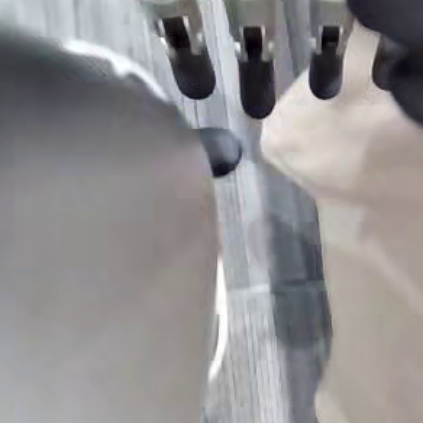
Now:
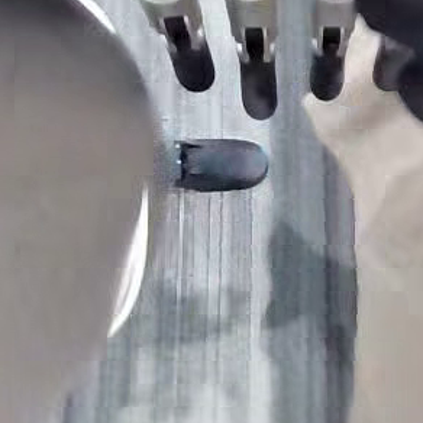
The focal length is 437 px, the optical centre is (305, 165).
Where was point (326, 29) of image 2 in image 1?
on the gripper
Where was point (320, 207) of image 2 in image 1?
hidden
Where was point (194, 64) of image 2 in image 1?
on the gripper
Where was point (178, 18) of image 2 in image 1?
on the gripper
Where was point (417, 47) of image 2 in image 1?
on the gripper
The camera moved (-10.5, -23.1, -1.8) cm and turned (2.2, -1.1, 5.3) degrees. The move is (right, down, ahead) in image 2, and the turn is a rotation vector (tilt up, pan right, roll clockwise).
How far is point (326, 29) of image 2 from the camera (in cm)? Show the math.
Same point in image 1: it moves with the camera, so can't triangulate
Depth by eye ≈ 14.4 cm
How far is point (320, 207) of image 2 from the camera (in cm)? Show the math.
Same point in image 1: hidden, so can't triangulate
Depth by eye ≈ 63.0 cm
